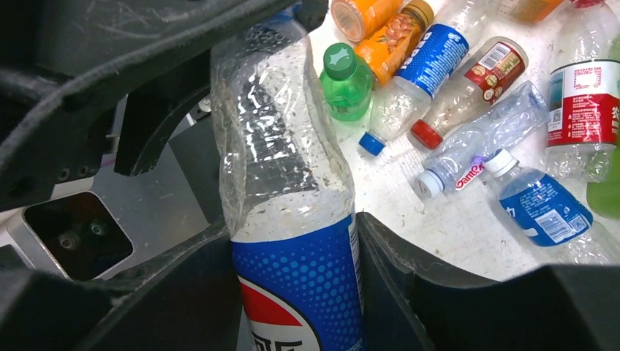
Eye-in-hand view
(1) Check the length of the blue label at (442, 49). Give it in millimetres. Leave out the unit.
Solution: 75
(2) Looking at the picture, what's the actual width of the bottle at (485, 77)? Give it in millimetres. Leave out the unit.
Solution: 57
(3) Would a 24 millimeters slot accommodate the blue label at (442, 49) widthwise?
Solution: No.
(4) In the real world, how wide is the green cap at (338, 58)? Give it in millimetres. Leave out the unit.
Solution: 30
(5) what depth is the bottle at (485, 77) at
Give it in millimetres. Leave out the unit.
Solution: 363
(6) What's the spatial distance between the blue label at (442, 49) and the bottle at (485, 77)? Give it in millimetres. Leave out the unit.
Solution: 58
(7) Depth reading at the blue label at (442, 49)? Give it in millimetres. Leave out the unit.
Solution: 366
